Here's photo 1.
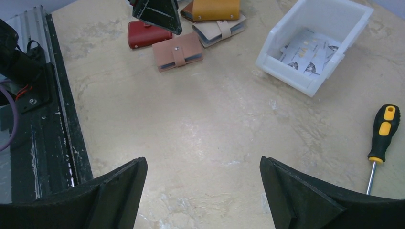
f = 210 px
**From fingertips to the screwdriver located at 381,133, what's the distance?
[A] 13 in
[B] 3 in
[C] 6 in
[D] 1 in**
A

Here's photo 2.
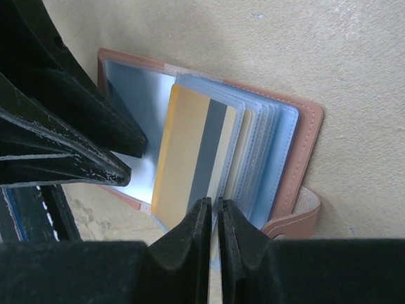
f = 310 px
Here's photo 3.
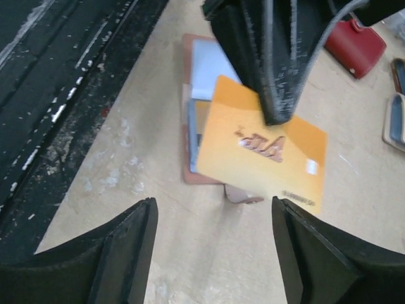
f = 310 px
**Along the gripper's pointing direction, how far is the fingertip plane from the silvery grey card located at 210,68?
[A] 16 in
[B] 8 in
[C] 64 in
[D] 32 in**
B

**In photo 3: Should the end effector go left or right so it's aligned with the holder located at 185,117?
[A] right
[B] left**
B

